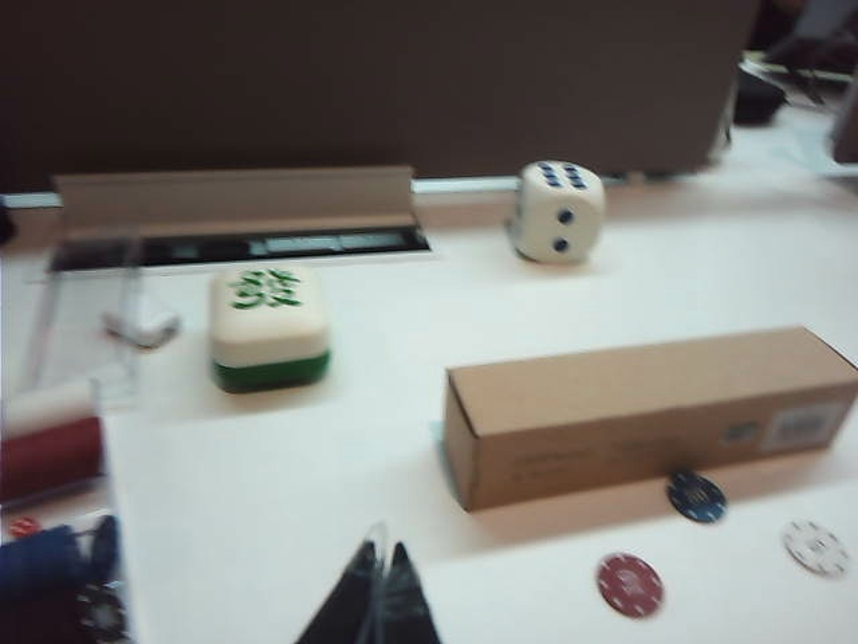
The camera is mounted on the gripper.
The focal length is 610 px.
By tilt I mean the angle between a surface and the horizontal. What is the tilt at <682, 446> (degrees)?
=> 87
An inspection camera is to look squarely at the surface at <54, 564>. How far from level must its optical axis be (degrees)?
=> 70
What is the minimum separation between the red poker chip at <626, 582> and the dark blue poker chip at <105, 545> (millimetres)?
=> 267
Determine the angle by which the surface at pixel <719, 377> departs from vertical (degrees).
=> 90
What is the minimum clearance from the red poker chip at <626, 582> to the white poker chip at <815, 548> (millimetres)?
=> 95
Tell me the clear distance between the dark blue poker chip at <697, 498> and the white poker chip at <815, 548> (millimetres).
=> 36
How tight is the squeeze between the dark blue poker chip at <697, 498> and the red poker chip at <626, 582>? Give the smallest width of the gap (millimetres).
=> 54
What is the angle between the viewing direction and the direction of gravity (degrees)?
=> 53
